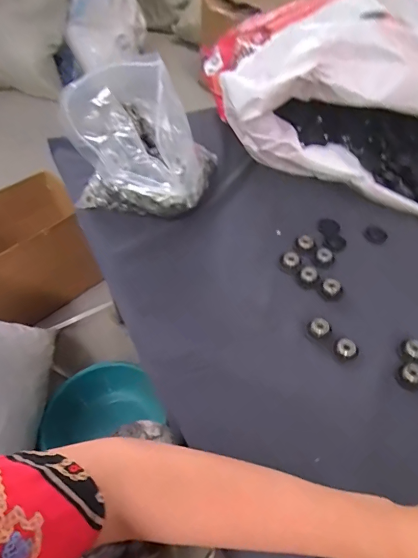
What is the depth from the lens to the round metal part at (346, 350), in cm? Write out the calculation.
Edges: (334, 349), (358, 349)
Real size across the line of sight ≈ 2.9 cm
Size in the image = 358 - 334 = 24 px
Focal length ≈ 410 px
Depth = focal length * real size / size in the image = 410 * 2.9 / 24 = 49.5 cm
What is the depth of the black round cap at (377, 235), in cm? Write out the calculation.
Edges: (363, 235), (388, 235)
Real size across the line of sight ≈ 3.7 cm
Size in the image = 388 - 363 = 25 px
Depth = focal length * real size / size in the image = 410 * 3.7 / 25 = 60.7 cm
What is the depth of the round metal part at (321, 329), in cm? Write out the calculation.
Edges: (307, 328), (331, 328)
Real size across the line of sight ≈ 2.9 cm
Size in the image = 331 - 307 = 24 px
Depth = focal length * real size / size in the image = 410 * 2.9 / 24 = 49.5 cm
